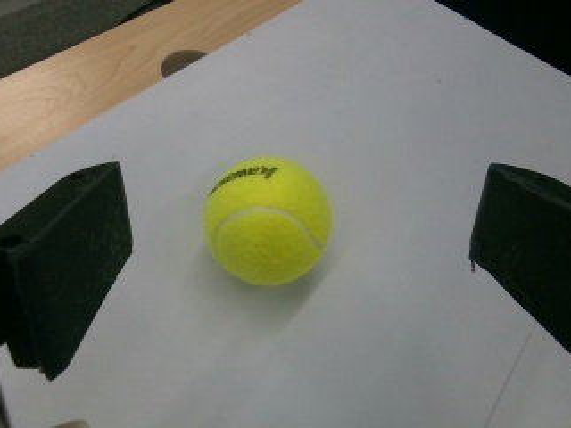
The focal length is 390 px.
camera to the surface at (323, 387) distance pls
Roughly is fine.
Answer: I'd estimate 8 inches.
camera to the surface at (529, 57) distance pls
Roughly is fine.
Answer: I'd estimate 15 inches.
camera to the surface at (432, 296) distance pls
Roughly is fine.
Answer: I'd estimate 9 inches.
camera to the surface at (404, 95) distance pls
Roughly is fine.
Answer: I'd estimate 13 inches.
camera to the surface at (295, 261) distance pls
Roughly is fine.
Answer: I'd estimate 7 inches.
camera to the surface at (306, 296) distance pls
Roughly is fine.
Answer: I'd estimate 9 inches.
